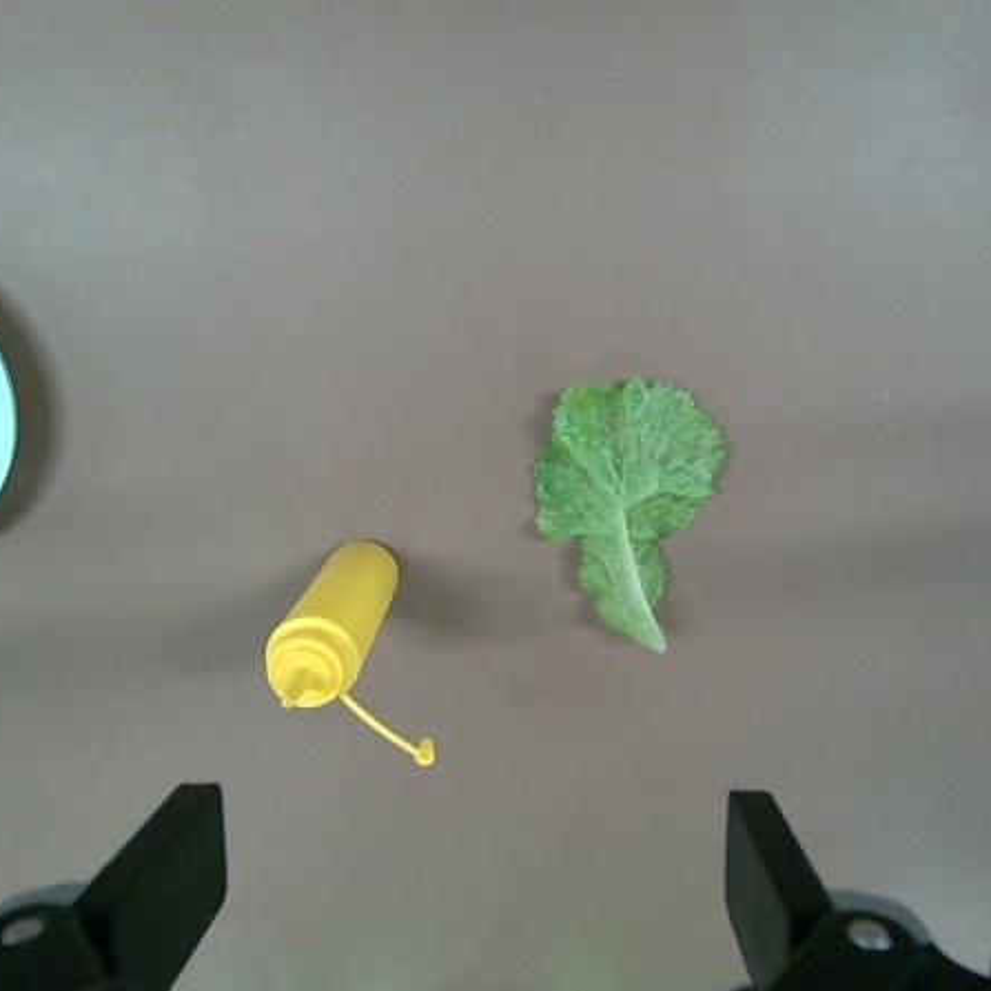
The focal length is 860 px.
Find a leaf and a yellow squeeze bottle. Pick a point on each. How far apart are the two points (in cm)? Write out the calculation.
Leaf: pixel (630, 462), depth ≈ 52.8 cm
Yellow squeeze bottle: pixel (320, 648), depth ≈ 42.0 cm
Offset in the image plane ≈ 18.9 cm
Depth offset = 52.8 − 42.0 = 10.8 cm
Distance = √(offset in the image plane² + depth offset²) = √(18.9² + 10.8²) = 21.8 cm
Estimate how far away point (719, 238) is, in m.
0.511
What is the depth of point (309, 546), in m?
0.561
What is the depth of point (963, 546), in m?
0.564
